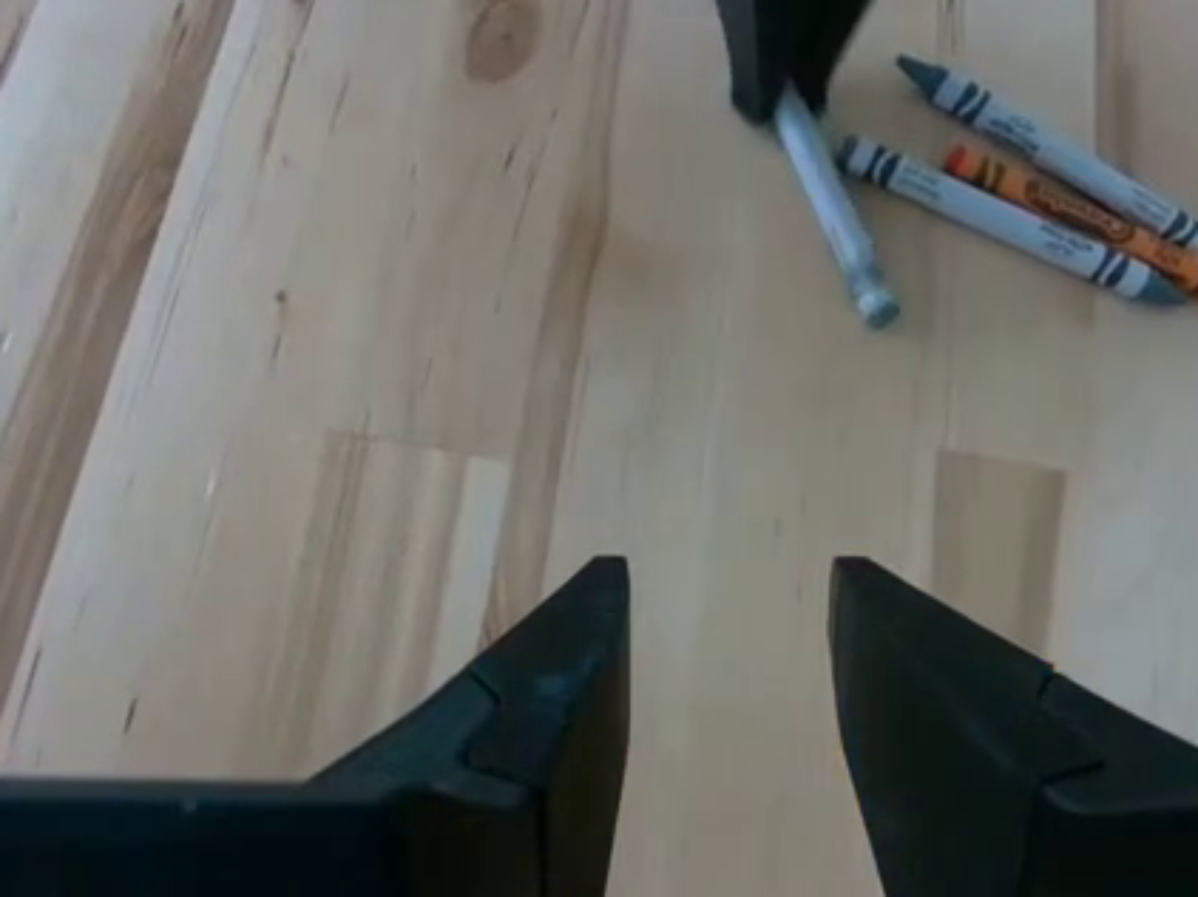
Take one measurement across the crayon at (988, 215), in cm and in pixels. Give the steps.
Real span ≈ 9.2 cm
Opposite edges: (842, 150), (1182, 301)
Span in pixels = √((1182 - 842)² + (301 - 150)²) = 372 px
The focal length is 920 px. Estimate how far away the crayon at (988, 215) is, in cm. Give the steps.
Depth = focal length × real span / span in pixels = 920 × 9.2 / 372 = 22.8 cm
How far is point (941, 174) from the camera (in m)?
0.225
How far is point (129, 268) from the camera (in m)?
0.203
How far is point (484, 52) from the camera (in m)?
0.227
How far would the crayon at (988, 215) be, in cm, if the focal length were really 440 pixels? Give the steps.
Depth = focal length × real span / span in pixels = 440 × 9.2 / 372 = 10.9 cm
